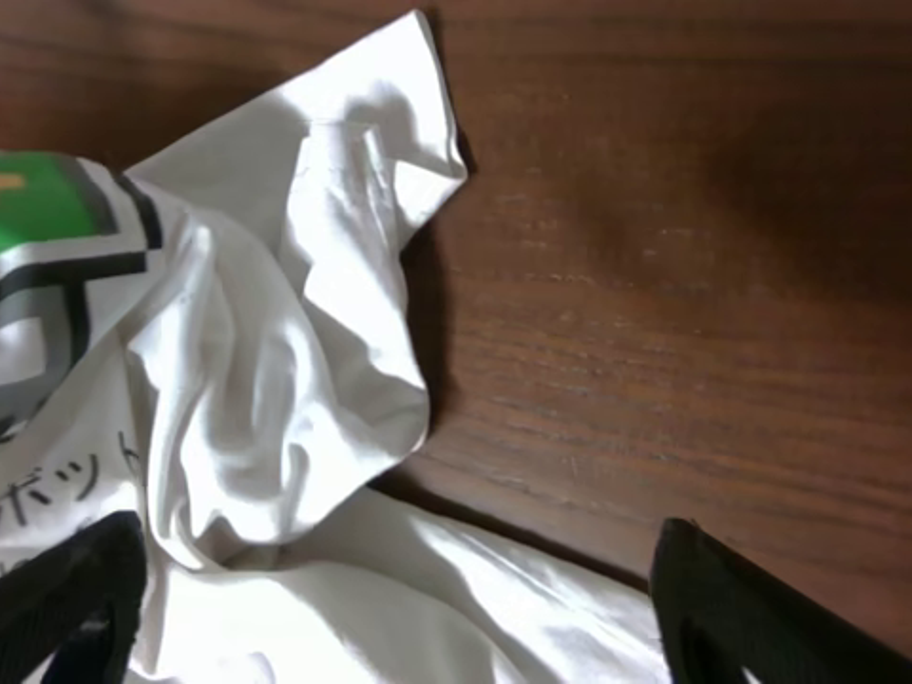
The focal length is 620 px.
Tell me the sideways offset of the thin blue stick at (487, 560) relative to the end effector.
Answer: I can't answer that: there isn't a thin blue stick in the photo.
